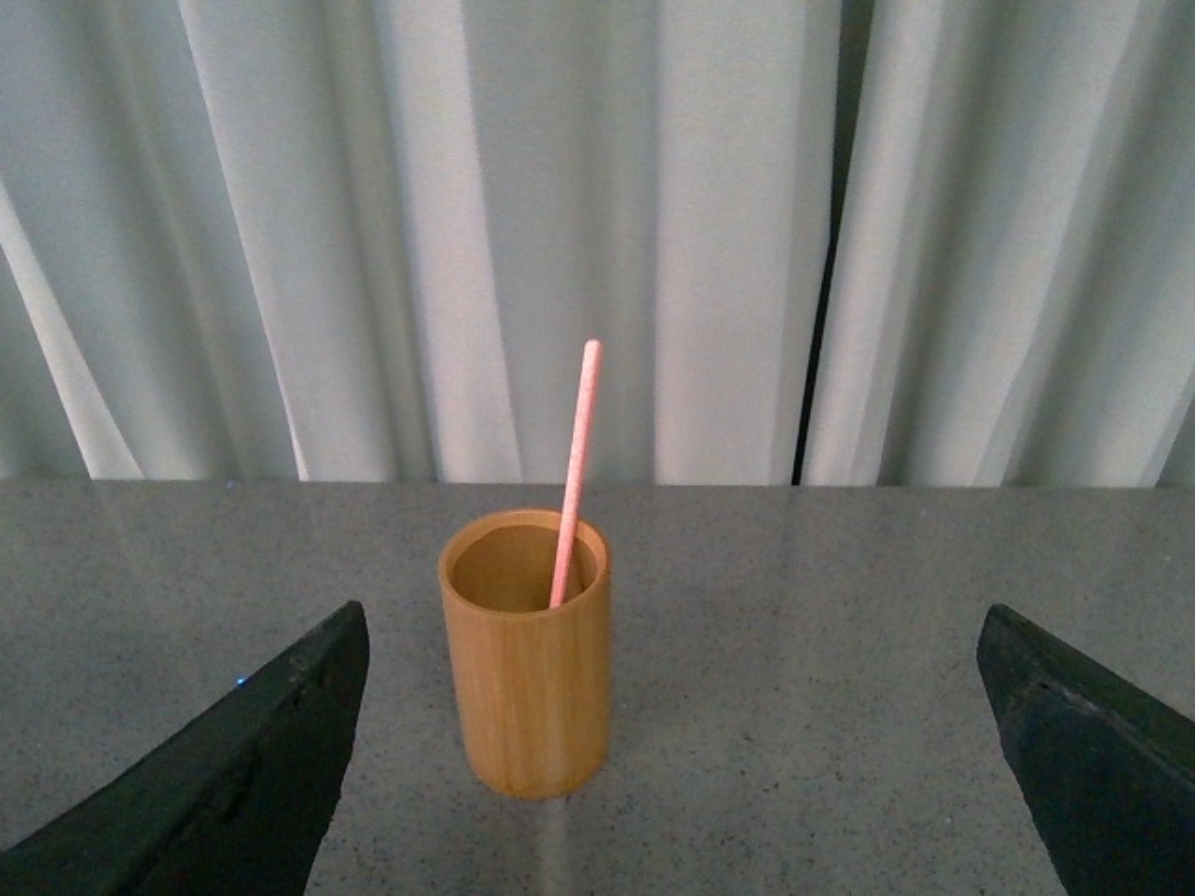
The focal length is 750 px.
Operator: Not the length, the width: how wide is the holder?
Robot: Just about 75 mm.
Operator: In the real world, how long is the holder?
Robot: It's about 147 mm long.
